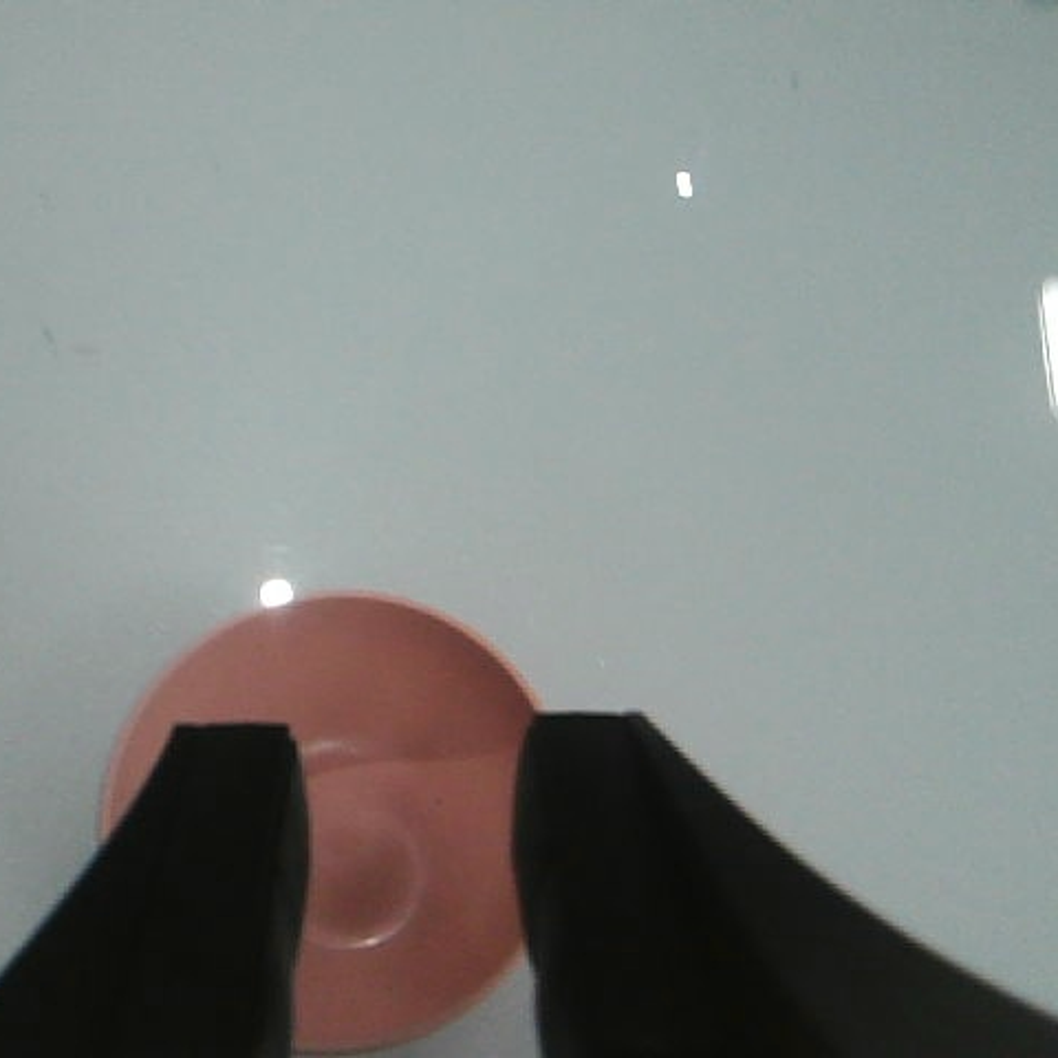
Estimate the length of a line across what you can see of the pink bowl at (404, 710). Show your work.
True span ≈ 13.3 cm
Edge pixels: (208, 640), (505, 968)
Span in pixels = √((505 - 208)² + (968 - 640)²) = 442 px
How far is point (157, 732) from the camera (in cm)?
34.3
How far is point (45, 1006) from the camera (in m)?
0.073
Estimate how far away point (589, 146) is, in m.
0.581
